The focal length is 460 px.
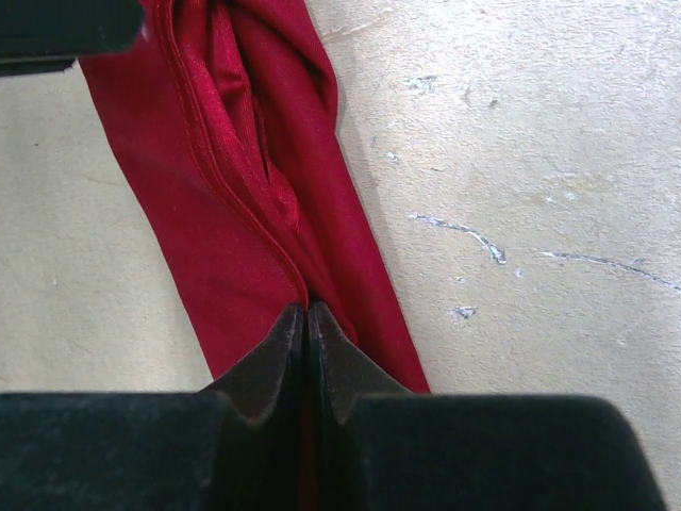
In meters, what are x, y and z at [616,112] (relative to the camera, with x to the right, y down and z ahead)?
(0.074, -0.038, 0.128)

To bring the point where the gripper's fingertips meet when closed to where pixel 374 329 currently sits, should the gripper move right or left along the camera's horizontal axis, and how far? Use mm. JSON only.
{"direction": "right", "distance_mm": 21}

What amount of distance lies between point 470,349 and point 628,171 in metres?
0.066

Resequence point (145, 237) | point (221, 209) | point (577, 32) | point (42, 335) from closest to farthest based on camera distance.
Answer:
1. point (577, 32)
2. point (221, 209)
3. point (145, 237)
4. point (42, 335)

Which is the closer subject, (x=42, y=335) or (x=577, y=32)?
(x=577, y=32)

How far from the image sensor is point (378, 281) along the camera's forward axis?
0.469 ft

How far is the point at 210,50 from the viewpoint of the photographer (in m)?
0.145

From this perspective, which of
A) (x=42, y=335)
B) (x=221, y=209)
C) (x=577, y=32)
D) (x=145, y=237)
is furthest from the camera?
(x=42, y=335)

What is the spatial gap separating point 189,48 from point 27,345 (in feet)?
0.511

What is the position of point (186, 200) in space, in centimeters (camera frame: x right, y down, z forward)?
(-5.3, -1.9, 15.7)

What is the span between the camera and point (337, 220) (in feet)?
0.467

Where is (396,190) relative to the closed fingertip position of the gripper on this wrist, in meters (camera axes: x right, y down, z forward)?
(0.029, -0.038, -0.002)

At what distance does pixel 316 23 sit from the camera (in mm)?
149

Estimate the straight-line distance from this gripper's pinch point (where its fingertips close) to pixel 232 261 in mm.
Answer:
30

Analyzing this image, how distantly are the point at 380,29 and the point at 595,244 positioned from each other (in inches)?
3.52

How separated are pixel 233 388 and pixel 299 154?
0.086 meters

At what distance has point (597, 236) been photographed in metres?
0.132

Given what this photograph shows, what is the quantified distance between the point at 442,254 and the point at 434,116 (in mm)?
42

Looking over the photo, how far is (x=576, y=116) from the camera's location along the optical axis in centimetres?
13.1

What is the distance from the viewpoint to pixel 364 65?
146mm

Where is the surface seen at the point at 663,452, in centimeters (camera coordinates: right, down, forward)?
(9.0, 5.5, 13.2)

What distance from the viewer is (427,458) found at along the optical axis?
0.032 m

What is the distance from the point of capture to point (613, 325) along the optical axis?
133 mm

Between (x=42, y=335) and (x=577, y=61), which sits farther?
(x=42, y=335)

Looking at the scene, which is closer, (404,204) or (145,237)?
(404,204)

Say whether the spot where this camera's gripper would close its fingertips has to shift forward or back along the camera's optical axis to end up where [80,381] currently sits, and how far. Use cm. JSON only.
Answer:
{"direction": "forward", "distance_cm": 4.5}
